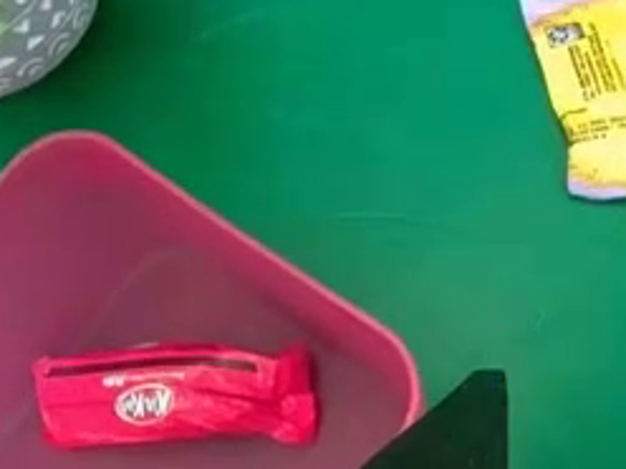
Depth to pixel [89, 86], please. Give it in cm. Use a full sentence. From where the picture was taken, pixel [89, 86] is about 32.0 cm away.
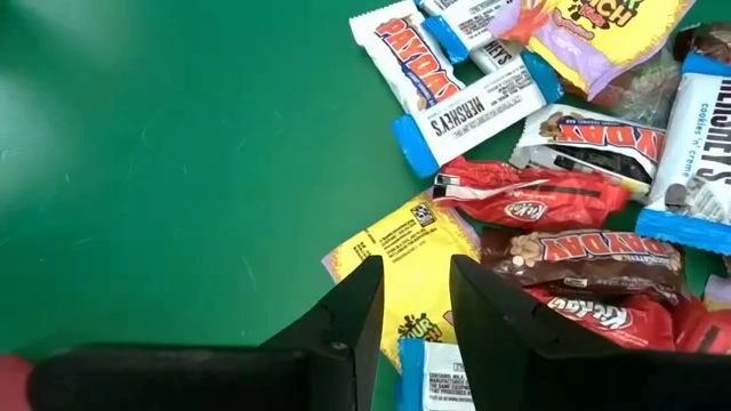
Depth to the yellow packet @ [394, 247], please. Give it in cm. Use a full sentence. From where the picture was taken, the yellow packet @ [394, 247] is about 19.6 cm away.
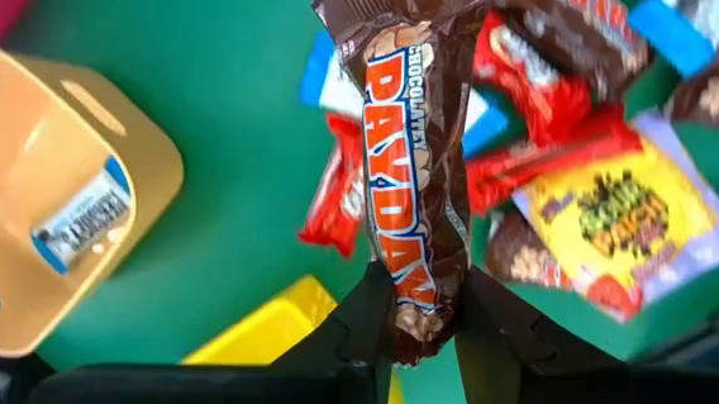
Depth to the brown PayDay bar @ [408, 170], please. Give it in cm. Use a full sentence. From where the picture was taken, the brown PayDay bar @ [408, 170] is about 8.4 cm away.
